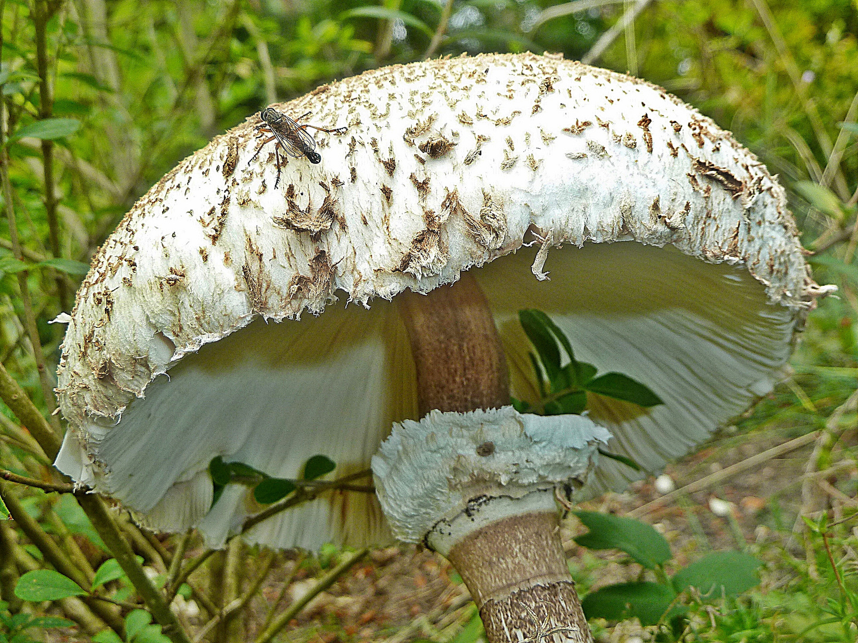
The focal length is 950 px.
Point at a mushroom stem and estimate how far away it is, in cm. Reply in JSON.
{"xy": [454, 348], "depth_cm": 19.5}
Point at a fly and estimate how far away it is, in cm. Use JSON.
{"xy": [289, 136], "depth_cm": 15.7}
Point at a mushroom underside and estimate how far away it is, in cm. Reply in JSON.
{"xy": [376, 386], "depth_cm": 23.1}
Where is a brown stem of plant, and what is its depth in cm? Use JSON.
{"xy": [306, 497], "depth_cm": 20.3}
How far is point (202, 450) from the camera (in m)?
0.204
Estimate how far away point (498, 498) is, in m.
0.178
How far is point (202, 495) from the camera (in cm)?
20.7
